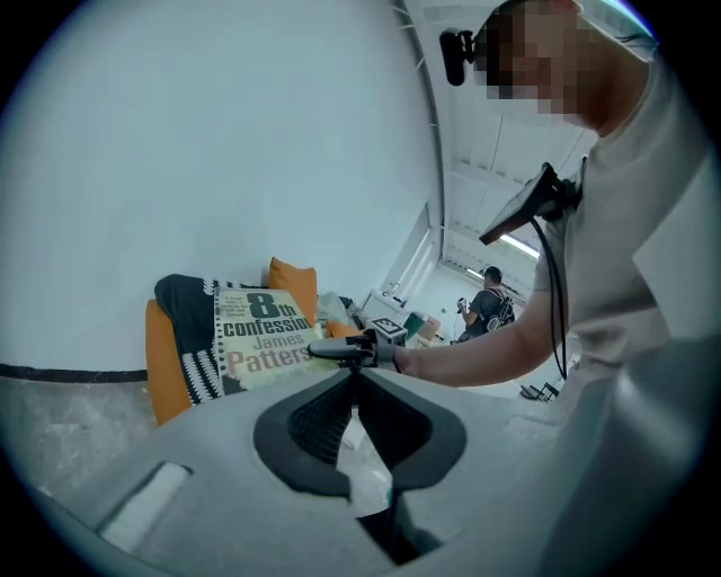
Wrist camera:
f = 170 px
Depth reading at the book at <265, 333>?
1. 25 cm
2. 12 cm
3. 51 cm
1.
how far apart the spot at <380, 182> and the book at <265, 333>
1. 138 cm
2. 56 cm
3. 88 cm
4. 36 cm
1.
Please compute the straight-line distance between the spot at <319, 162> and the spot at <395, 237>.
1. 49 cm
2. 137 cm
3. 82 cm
2.
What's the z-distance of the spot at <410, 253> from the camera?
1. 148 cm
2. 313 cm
2.
